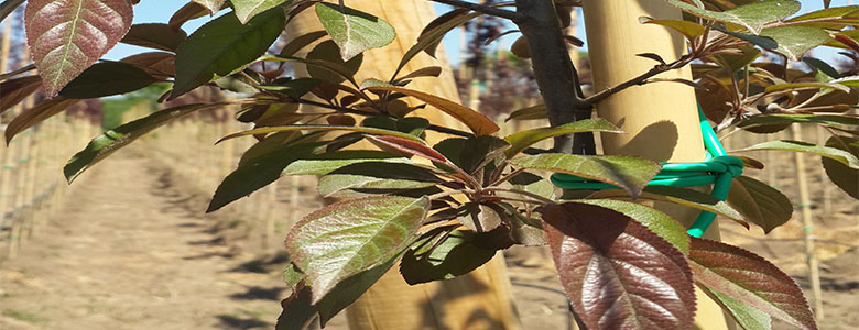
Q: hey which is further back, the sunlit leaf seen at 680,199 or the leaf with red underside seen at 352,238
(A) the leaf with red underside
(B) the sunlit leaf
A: (B) the sunlit leaf
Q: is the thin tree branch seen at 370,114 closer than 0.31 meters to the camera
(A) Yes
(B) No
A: (B) No
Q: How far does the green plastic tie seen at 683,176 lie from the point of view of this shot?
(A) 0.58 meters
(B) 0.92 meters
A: (A) 0.58 meters
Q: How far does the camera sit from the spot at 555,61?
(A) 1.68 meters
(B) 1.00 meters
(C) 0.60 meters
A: (C) 0.60 meters
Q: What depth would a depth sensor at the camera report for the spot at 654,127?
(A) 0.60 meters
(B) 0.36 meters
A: (A) 0.60 meters
